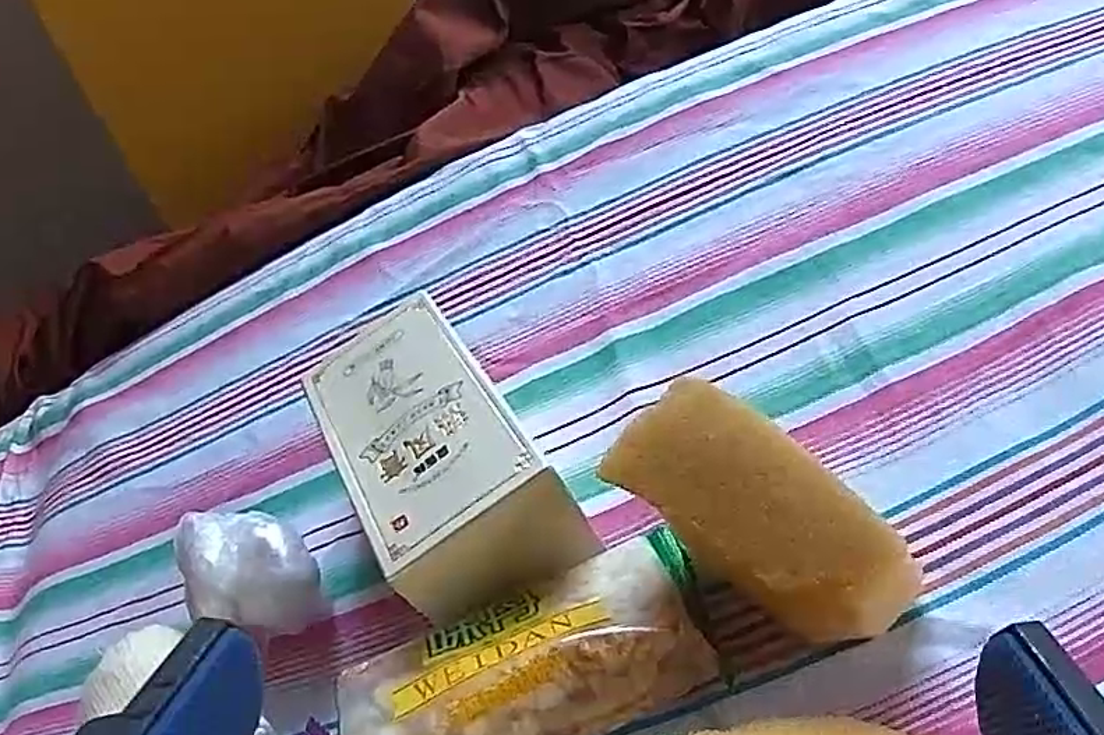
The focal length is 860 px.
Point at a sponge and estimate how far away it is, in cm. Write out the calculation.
Pixel: (748, 502)
Opposite edges: (719, 573), (817, 458)
Span in pixels = √((817 − 719)² + (573 − 458)²) = 151 px
True span ≈ 3.3 cm
Distance from the camera = focal length × true span / span in pixels = 860 × 3.3 / 151 = 18.8 cm
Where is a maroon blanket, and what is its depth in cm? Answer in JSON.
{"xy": [539, 24], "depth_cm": 54.1}
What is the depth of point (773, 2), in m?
0.525
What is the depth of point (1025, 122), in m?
0.303
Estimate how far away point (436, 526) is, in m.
0.213
